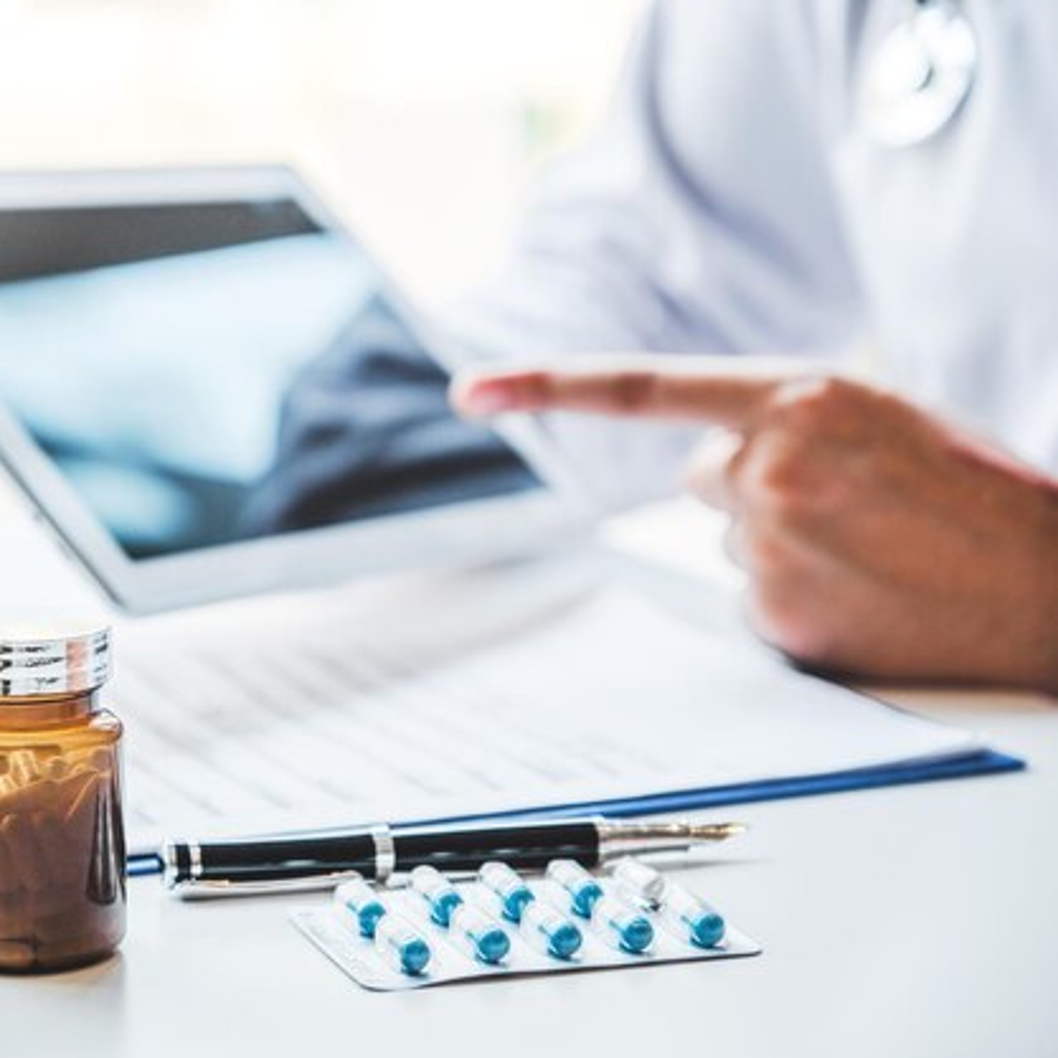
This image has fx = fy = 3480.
What's your best estimate of how long the silver pen clip seen at (254, 886) is? Measure in mm. Answer in JSON.
Answer: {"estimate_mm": 44}
Estimate the actual length of the blister pack seen at (516, 927). Measure in mm. Answer in JSON.
Answer: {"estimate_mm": 101}
which is deeper the blister pack seen at (516, 927) or the medical chart paper seen at (394, 714)
Answer in JSON.
Answer: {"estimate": "medical chart paper"}
Camera-to-black pen seen at (414, 851) range? Measure in mm. Answer in JSON.
Answer: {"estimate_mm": 799}
Give me the direct distance from the medical chart paper seen at (394, 714) to the black pen seen at (414, 851). Measure in mm. Answer in JSON.
Answer: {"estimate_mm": 151}
